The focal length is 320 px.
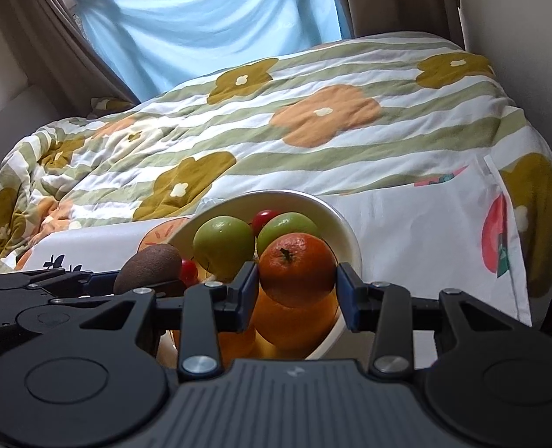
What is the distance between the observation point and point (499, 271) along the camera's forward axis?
19.1cm

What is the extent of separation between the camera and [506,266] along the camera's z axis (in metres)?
0.18

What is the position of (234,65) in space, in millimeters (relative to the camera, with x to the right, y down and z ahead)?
(-218, -791, 1495)

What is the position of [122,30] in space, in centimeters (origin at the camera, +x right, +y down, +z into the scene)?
(-83.8, -99.7, 137.4)

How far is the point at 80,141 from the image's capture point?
1243 millimetres

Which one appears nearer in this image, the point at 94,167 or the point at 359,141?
the point at 359,141

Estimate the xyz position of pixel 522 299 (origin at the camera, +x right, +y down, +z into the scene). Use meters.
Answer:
(0.153, 0.052, 0.158)

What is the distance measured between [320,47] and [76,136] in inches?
45.93

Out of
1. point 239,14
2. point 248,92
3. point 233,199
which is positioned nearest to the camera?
point 233,199

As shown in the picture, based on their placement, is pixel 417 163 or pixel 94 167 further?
pixel 94 167

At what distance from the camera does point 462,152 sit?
547 millimetres

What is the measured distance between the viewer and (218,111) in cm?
104.1

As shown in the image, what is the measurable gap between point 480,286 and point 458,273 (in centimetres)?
2.3

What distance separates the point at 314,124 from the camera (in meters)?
0.78

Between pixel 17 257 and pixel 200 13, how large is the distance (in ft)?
4.39

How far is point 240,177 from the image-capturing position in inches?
28.67

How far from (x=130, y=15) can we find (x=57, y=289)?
1682mm

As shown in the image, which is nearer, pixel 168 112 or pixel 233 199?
pixel 233 199

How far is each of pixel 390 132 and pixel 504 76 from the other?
1.983 feet

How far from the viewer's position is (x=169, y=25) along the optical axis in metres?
1.36

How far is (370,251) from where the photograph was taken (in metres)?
0.28

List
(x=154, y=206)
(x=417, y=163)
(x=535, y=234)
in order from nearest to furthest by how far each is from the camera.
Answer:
(x=535, y=234)
(x=417, y=163)
(x=154, y=206)

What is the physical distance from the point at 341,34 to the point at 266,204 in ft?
4.34
